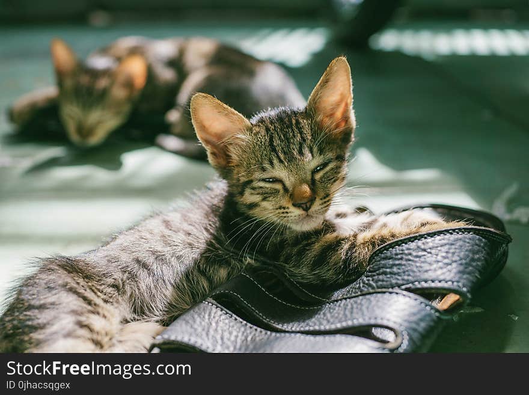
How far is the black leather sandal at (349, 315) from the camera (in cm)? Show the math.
Edge pixels: (157, 351), (501, 222)
Physical size ~ 16.2 cm
Apparent size = sqrt((501 - 157)**2 + (351 - 222)**2) = 367 px
Focal length ~ 880 px
Depth = focal length * physical size / apparent size = 880 * 16.2 / 367 = 38.8 cm
